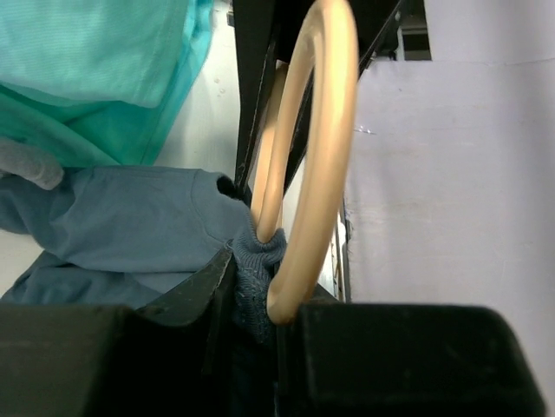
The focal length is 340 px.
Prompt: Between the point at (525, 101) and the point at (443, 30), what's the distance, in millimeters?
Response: About 137 millimeters.

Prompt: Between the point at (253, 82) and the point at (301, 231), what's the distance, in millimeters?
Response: About 97 millimeters.

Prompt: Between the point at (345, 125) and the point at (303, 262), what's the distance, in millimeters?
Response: About 28 millimeters.

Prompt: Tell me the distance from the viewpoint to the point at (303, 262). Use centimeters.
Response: Roughly 6.9 centimeters from the viewpoint.

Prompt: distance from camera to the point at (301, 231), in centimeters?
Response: 6.6 centimeters or so.

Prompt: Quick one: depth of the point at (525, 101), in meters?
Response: Depth: 0.425 meters.

